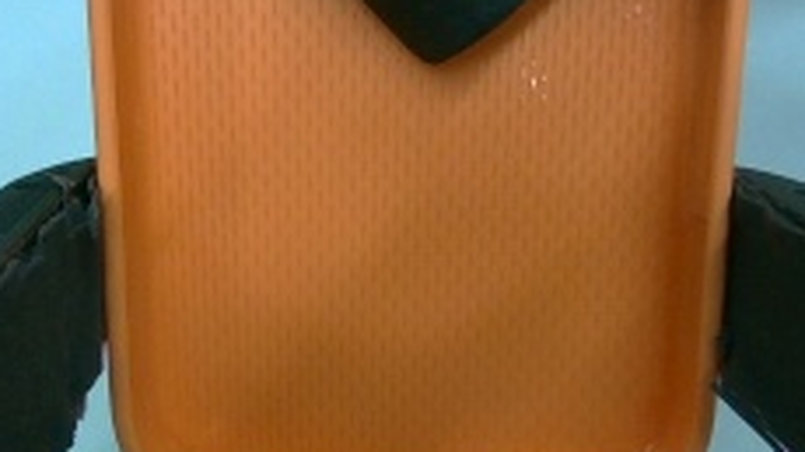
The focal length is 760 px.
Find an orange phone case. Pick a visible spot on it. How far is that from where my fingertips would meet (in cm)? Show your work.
Where the fingertips would meet: at (400, 233), depth ≈ 11.4 cm
Orange phone case: at (414, 243), depth ≈ 9.7 cm
Ahead = object depth − fingertip depth = 9.7 − 11.4 = -1.7 cm
Right of the fingertips ≈ 0.0 cm
Down from the fingertips ≈ 0.0 cm
Distance = √(ahead² + right² + down²) = √((-1.7)² + 0.0² + 0.0²) = 1.7 cm
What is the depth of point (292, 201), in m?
0.10
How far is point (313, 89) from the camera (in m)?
0.10
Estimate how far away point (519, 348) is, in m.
0.10
